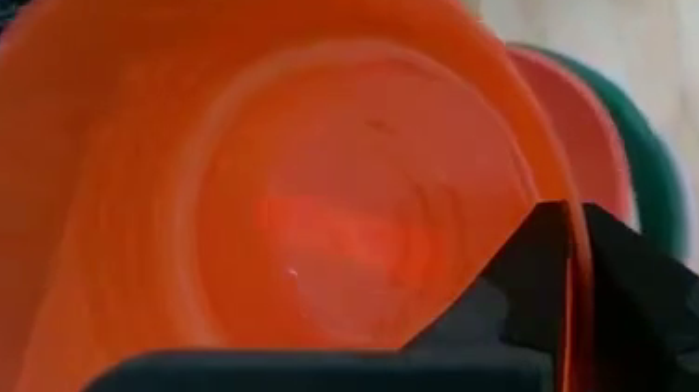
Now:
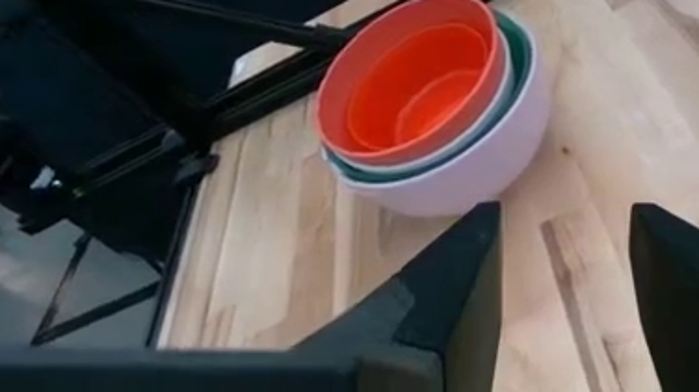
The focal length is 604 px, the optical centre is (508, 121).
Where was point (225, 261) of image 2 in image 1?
hidden
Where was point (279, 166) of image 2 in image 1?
hidden
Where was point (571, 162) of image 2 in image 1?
hidden
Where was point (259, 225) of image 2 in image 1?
hidden
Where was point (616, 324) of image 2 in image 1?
out of view
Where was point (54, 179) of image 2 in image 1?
out of view
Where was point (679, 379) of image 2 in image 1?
on the gripper
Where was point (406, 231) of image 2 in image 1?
hidden
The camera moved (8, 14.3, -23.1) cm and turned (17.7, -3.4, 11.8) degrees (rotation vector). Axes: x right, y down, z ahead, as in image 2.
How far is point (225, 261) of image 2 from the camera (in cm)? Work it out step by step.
Match in image 1: hidden, so can't triangulate
Estimated depth ≈ 57.0 cm
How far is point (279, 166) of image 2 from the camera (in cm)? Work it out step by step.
Match in image 1: hidden, so can't triangulate
Estimated depth ≈ 64.4 cm
